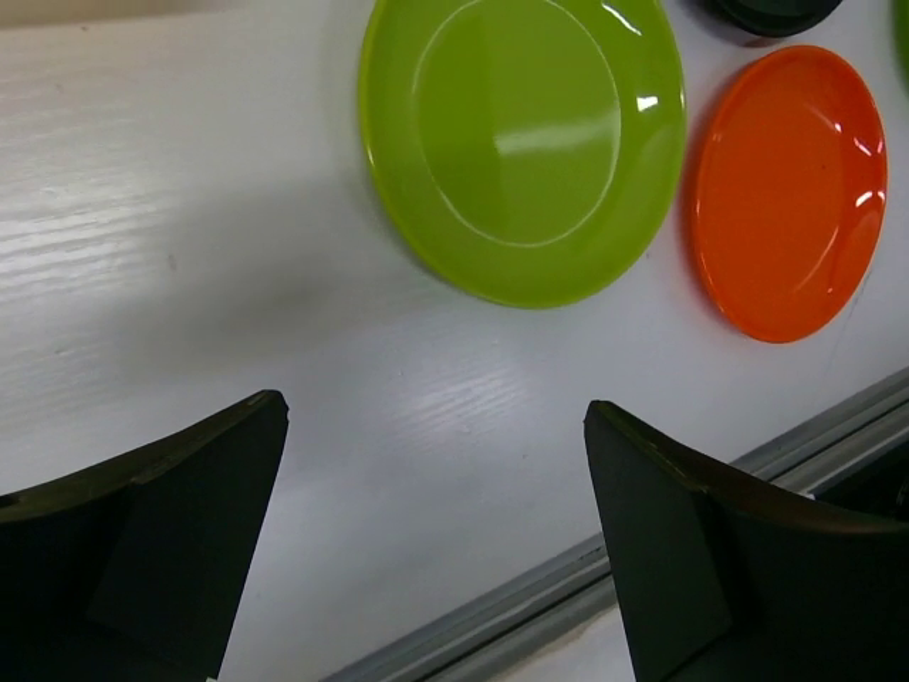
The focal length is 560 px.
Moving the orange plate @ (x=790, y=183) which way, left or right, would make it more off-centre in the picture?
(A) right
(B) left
(A)

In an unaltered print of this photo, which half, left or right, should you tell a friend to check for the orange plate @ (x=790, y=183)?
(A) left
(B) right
(B)

